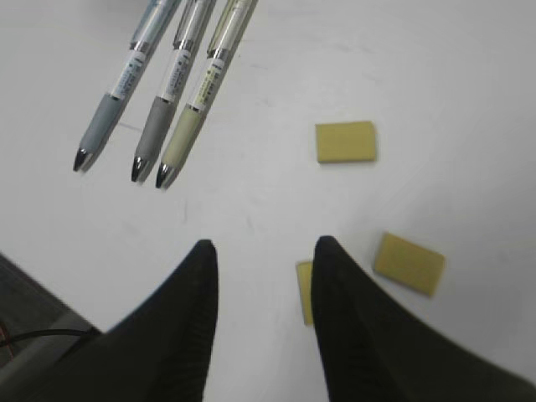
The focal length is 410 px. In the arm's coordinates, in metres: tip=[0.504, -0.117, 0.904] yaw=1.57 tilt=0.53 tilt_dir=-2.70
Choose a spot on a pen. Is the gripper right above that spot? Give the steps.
Pen: pixel (235, 12)
Going straight down, the gripper lands at: (311, 239)
Offset right in the image ≈ -0.045 m
Offset up in the image ≈ 0.137 m
Image right, in the arm's axes = (cos(yaw), sin(yaw)) = (cos(1.57), sin(1.57)) = (0.001, 1.000)
Image up, in the arm's axes = (-sin(yaw), cos(yaw)) = (-1.000, 0.001)
Move = offset right × image right + offset up × image up = -0.045 × (0.001, 1.000) + 0.137 × (-1.000, 0.001) = (-0.137, -0.045) m
Goal = tip + move = (0.504, -0.117) + (-0.137, -0.045) = (0.367, -0.162) m
Length of the move = √((-0.137)² + (-0.045)²) = 0.144 m
Lined up (within 0.02 m)? 0.144 ≥ 0.02, so no
